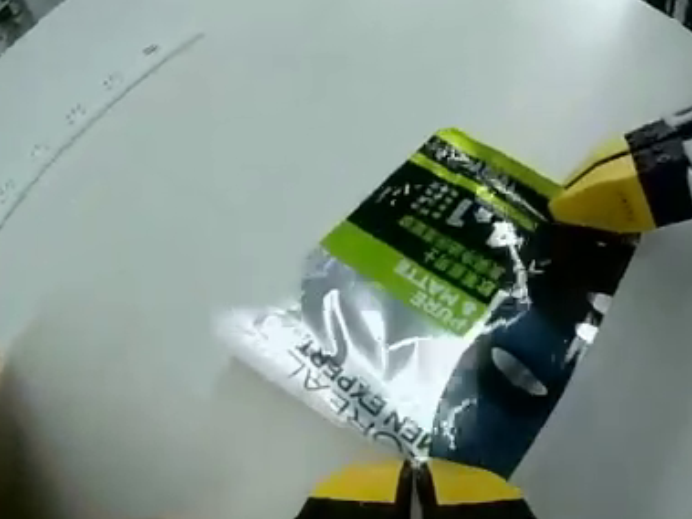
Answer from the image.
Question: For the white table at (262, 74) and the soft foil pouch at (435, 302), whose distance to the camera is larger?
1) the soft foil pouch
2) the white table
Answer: 2

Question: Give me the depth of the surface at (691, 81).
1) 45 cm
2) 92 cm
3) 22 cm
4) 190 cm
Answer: 3

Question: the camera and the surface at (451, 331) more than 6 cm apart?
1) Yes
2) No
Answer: 1

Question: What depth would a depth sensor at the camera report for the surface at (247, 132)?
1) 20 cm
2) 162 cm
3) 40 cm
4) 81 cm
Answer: 1

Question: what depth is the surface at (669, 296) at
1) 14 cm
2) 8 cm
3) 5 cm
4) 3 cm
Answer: 1

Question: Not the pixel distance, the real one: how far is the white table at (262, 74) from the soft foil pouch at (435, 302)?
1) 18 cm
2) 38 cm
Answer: 1

